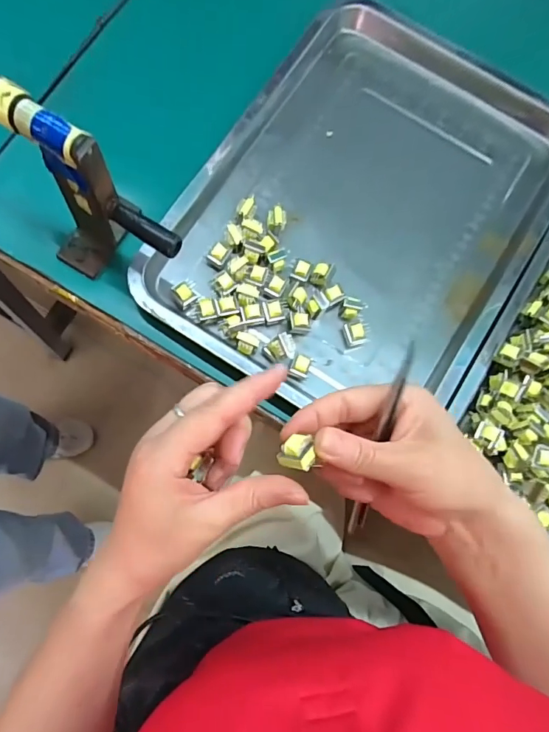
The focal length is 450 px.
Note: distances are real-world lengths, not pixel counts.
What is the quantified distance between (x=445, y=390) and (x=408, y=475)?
7.09 inches

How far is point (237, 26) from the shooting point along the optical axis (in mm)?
660

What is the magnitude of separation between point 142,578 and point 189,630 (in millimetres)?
202

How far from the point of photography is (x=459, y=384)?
1.318 ft

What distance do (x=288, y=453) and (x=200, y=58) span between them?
61.5 centimetres

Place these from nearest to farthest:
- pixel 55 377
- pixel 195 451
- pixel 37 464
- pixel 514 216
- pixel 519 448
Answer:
1. pixel 195 451
2. pixel 519 448
3. pixel 514 216
4. pixel 37 464
5. pixel 55 377

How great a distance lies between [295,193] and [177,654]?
45.2 centimetres

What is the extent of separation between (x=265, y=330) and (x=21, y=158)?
25.9 centimetres

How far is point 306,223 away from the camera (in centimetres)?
46.3

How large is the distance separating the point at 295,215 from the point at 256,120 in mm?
96

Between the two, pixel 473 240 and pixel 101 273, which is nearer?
pixel 101 273

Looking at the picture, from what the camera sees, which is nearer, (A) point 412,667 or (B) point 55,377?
(A) point 412,667

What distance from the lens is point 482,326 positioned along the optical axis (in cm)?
41.8

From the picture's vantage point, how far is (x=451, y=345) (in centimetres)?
42.5

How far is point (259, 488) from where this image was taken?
22.9 centimetres

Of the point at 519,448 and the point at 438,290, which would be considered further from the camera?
the point at 438,290

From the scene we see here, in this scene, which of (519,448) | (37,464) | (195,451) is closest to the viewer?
(195,451)

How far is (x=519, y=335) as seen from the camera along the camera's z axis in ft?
1.413

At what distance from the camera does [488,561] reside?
0.269m

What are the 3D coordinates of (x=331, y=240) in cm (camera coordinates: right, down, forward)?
(5.3, -11.7, 46.6)

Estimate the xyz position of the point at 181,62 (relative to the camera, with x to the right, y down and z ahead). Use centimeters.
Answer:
(-12.5, -38.6, 64.0)

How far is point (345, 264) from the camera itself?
45.9 cm

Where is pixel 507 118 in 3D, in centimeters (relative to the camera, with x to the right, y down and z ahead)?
(22.6, -23.7, 51.2)
